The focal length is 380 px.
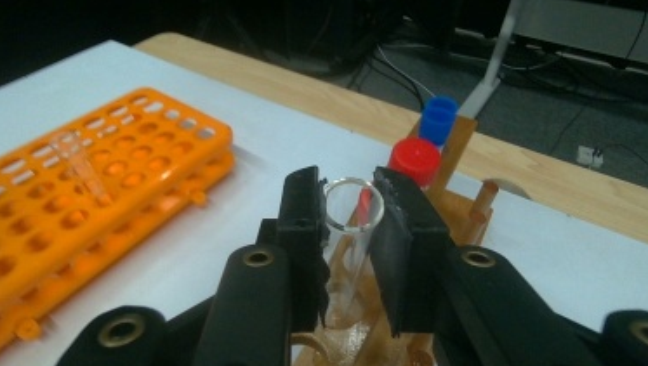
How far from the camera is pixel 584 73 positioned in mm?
1725

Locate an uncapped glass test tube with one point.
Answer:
(357, 224)

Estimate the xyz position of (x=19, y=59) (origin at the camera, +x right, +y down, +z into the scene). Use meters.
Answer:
(-0.765, -0.311, 0.909)

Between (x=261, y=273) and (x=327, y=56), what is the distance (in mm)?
1651

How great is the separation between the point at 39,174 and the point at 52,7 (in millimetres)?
987

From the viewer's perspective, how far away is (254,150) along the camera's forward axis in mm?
363

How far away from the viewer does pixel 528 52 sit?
6.014ft

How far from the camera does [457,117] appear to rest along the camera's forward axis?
0.849 ft

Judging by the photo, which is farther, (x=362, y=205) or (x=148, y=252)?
(x=148, y=252)

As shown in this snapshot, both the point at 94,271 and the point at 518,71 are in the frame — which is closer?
the point at 94,271

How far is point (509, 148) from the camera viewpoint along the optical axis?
1.323ft

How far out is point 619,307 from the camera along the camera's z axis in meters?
0.260

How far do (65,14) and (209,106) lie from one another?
3.027ft

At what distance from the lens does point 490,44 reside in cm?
193.7

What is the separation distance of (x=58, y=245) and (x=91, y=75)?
32.4 centimetres

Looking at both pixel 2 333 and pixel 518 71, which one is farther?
pixel 518 71

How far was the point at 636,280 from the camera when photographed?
0.271m

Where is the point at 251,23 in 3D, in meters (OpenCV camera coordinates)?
(-0.298, -0.652, 1.519)
